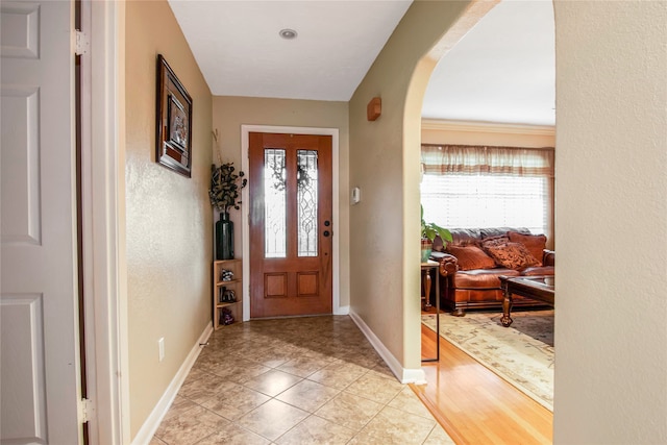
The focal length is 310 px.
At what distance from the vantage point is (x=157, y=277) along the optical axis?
1.79 meters

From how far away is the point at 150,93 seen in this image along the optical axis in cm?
170

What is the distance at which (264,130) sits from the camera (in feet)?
12.0

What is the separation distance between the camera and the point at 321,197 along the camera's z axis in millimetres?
3777

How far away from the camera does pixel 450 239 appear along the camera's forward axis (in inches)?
87.0

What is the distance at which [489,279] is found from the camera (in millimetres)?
3766

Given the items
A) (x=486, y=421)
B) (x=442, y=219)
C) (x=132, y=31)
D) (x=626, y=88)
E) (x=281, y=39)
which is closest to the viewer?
(x=626, y=88)

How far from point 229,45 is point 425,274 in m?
2.49

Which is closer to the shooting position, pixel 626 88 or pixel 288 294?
pixel 626 88

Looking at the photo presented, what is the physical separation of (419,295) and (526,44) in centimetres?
232

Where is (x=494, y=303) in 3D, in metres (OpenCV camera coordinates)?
(1.96, 0.99, 3.81)

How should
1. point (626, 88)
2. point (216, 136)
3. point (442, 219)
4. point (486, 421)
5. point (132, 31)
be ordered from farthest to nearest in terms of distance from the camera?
1. point (442, 219)
2. point (216, 136)
3. point (486, 421)
4. point (132, 31)
5. point (626, 88)

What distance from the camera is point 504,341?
9.48 ft

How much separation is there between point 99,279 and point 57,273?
14 centimetres

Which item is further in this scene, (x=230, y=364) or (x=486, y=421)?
(x=230, y=364)

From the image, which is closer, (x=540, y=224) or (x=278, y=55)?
(x=278, y=55)

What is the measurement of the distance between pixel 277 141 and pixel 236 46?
4.10ft

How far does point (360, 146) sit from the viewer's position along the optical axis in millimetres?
3316

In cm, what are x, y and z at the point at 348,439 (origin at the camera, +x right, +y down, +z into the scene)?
(8, 111, 161)

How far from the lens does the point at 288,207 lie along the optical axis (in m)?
3.71

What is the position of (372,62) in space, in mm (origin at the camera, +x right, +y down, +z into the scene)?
(352, -1444, 2816)

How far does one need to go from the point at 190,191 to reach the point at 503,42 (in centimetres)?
289

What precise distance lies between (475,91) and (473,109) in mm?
720
